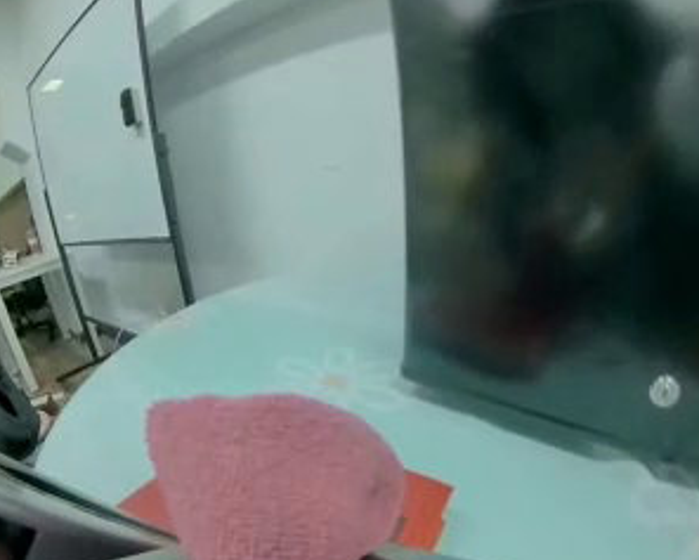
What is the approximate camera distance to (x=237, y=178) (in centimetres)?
117.5

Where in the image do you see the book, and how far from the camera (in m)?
(421,511), 0.165 m

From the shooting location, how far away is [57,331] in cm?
231.4

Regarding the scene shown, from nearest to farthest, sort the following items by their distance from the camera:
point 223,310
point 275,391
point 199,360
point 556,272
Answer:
point 556,272 → point 275,391 → point 199,360 → point 223,310

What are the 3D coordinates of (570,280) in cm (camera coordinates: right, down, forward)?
(14.4, -0.5, 22.3)

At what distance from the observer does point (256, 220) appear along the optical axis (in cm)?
118.4

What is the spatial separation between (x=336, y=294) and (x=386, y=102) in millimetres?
530

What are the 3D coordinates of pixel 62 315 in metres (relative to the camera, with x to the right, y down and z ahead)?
(-2.178, 0.178, 2.204)

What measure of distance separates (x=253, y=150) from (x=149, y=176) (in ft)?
1.084

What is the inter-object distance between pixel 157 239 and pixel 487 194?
1.053 metres

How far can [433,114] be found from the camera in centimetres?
25.1

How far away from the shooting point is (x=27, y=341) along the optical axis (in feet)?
7.327

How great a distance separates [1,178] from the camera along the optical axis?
7.279 ft

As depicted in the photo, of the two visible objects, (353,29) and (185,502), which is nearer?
(185,502)

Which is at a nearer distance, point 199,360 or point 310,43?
point 199,360

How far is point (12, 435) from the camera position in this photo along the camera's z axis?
786mm

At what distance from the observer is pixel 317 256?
3.585 feet

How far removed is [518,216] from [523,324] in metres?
0.075

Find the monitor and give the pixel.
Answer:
(645, 142)

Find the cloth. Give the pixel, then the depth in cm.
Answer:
(272, 521), 5.6 cm
